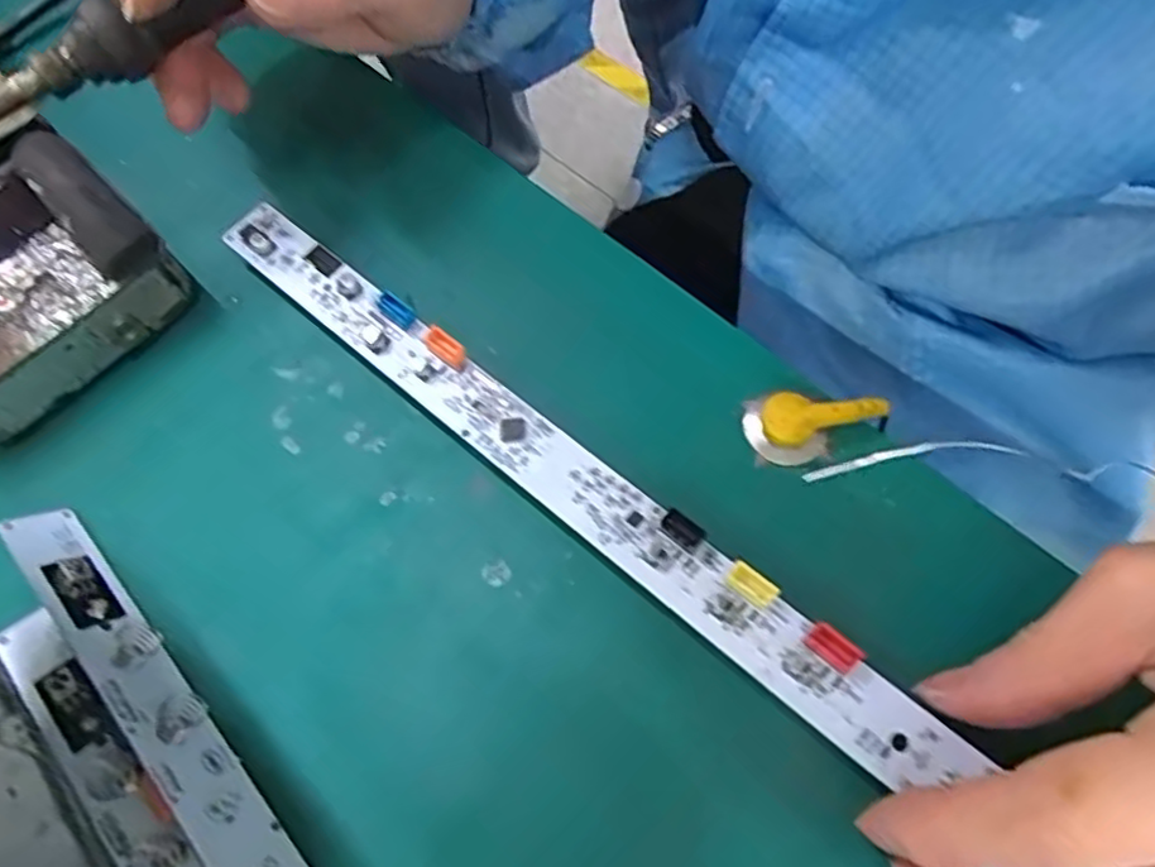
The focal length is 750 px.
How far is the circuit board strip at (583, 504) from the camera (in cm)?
22.5
